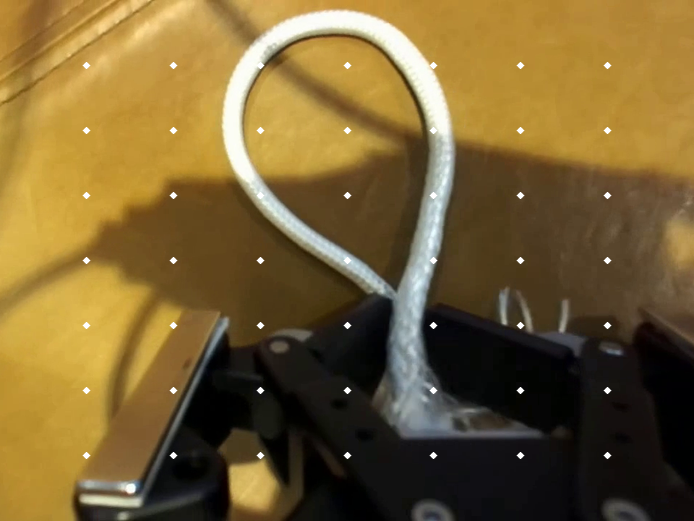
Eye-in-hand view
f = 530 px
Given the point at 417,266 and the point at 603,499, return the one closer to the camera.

The point at 603,499

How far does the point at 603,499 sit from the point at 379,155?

11 cm

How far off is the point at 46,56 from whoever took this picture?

16 cm

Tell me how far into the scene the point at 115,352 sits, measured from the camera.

16 cm

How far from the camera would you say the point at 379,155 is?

16 cm

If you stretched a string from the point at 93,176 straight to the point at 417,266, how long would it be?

10 cm

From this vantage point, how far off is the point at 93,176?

16 cm

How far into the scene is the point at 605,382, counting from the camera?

10 cm

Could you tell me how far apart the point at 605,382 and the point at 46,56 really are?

18 cm

